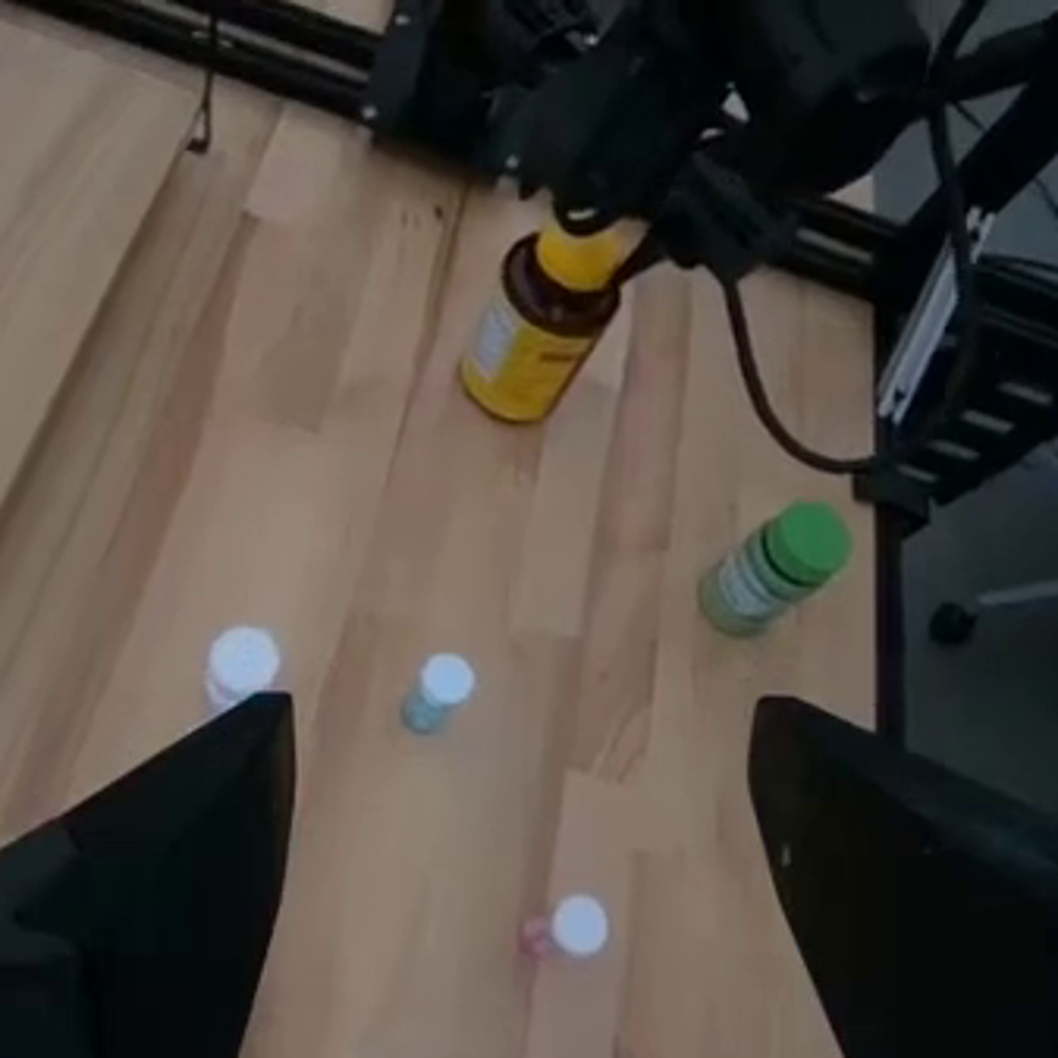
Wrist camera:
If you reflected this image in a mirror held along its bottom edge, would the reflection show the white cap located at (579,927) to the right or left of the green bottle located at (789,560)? left
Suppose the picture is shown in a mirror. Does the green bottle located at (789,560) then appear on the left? yes
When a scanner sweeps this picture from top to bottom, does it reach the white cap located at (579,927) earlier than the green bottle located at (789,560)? no
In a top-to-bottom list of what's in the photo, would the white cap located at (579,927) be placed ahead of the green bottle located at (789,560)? no
